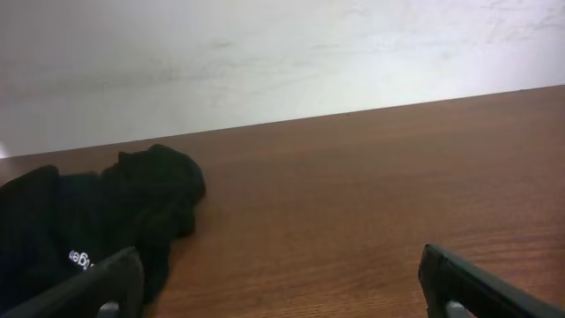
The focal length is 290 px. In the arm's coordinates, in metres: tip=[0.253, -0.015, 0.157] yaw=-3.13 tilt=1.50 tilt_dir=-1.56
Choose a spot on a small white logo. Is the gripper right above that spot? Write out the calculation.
Small white logo: at (77, 257)
Where the gripper would land: below the image
Gap right in the image ≈ -0.200 m
Gap up in the image ≈ 0.115 m
Image right, in the arm's axes = (cos(yaw), sin(yaw)) = (cos(-3.13), sin(-3.13)) = (-1.000, -0.012)
Image up, in the arm's axes = (-sin(yaw), cos(yaw)) = (0.012, -1.000)
Move = gap right × image right + gap up × image up = -0.200 × (-1.000, -0.012) + 0.115 × (0.012, -1.000) = (0.201, -0.113) m
Target = tip + move = (0.253, -0.015) + (0.201, -0.113) = (0.454, -0.128) m
Distance to move = √(0.201² + (-0.113)²) = 0.231 m
Lined up (within 0.02 m)? 0.231 ≥ 0.02, so no
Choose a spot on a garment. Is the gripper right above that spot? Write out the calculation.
Garment: at (75, 216)
Where the gripper would land: below the image
Gap right in the image ≈ -0.215 m
Gap up in the image ≈ 0.151 m
Image right, in the arm's axes = (cos(yaw), sin(yaw)) = (cos(-3.13), sin(-3.13)) = (-1.000, -0.012)
Image up, in the arm's axes = (-sin(yaw), cos(yaw)) = (0.012, -1.000)
Move = gap right × image right + gap up × image up = -0.215 × (-1.000, -0.012) + 0.151 × (0.012, -1.000) = (0.217, -0.148) m
Target = tip + move = (0.253, -0.015) + (0.217, -0.148) = (0.470, -0.163) m
Distance to move = √(0.217² + (-0.148)²) = 0.263 m
Lined up (within 0.02 m)? 0.263 ≥ 0.02, so no
